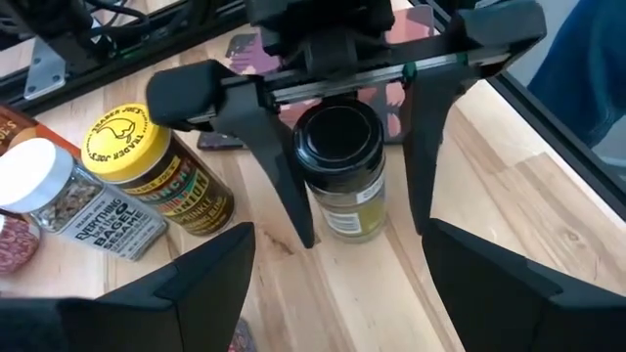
I need the approach-axis distance from the fingertips to the yellow-lidded jar @ (138, 156). Measure in cm. Answer in JSON. -> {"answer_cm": 6.8}
In the wrist camera, up or down from the end effector centerline, how far is the yellow-lidded jar @ (138, 156), in cm? Answer in JSON. Use signs: + is up. -> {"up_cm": 0.8}
Is the gripper more to the left than the yellow-lidded jar @ (138, 156) is? Answer in JSON. -> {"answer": false}
fingertips to the white-capped seasoning jar @ (51, 190) under 10 centimeters? Answer in JSON. -> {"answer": false}
